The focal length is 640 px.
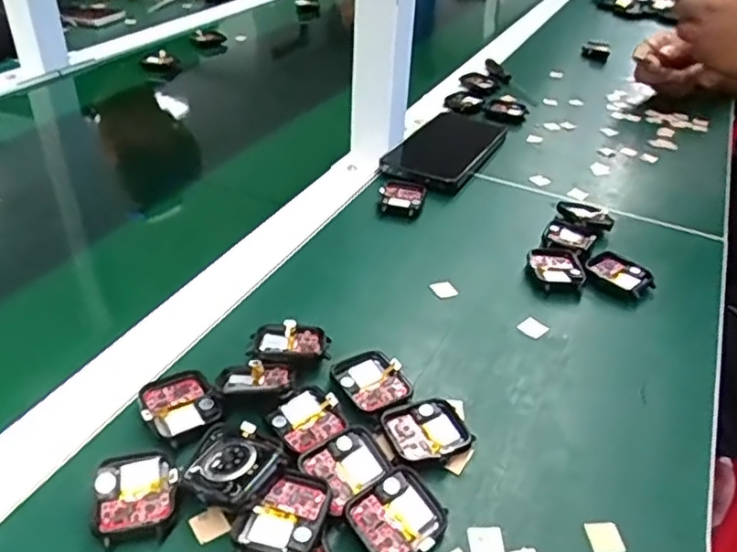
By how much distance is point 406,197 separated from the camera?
0.55 metres

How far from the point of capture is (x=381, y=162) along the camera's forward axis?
591 millimetres

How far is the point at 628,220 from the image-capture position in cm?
56.4

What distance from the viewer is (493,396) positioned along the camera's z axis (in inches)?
14.90

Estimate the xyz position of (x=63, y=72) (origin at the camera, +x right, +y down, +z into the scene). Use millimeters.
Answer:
(-364, -243, 769)

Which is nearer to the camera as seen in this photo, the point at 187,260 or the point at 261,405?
the point at 261,405

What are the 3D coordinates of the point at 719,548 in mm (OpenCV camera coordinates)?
(497, 386, 912)

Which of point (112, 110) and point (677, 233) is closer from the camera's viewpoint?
point (677, 233)

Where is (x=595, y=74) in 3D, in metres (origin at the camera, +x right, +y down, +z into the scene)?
(0.356, -0.316, 1.010)

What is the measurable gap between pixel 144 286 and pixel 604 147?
26.16 inches

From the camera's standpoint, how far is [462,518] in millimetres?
312

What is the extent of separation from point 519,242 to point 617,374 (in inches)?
6.63

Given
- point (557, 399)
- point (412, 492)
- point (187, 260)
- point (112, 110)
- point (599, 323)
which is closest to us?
point (412, 492)

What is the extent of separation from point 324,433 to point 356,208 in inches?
9.48

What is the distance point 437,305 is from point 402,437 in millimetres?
127

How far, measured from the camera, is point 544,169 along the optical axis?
0.62 m

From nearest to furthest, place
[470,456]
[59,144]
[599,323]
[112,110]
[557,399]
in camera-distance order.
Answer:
[470,456], [557,399], [599,323], [59,144], [112,110]

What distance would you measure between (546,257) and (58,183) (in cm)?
66.4

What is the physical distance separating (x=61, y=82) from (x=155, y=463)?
24.41 inches

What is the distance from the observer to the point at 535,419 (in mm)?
366

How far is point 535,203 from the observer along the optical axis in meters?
0.58

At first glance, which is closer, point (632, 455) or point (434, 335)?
point (632, 455)

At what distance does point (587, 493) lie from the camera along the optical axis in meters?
0.33
